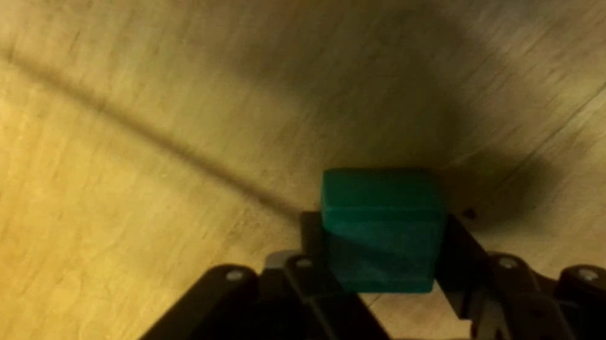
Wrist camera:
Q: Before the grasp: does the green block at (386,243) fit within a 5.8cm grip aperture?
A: Yep.
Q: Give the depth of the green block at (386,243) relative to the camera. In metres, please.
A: 0.149
